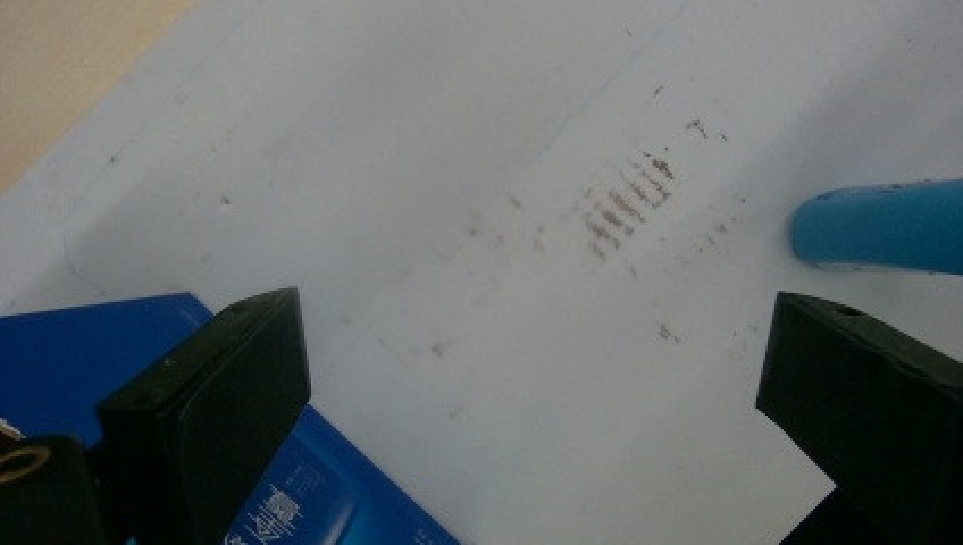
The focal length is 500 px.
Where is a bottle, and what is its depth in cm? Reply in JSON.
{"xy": [880, 225], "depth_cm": 24.8}
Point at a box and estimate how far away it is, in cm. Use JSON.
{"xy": [137, 341], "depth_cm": 22.0}
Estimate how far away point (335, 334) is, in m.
0.30
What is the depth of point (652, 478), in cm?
32.0
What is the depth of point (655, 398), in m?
0.32
